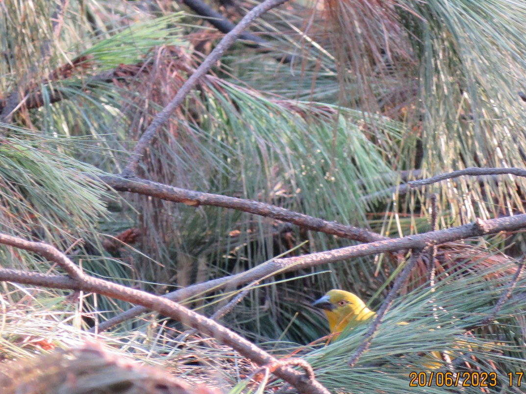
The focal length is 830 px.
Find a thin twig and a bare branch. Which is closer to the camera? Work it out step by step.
Thin twig: at (386, 307), depth ≈ 52.9 cm
Bare branch: at (236, 205), depth ≈ 65.5 cm
Comparison: 52.9 < 65.5
Answer: thin twig
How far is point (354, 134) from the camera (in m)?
0.832
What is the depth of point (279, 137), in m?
0.798
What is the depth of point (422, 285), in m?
0.596
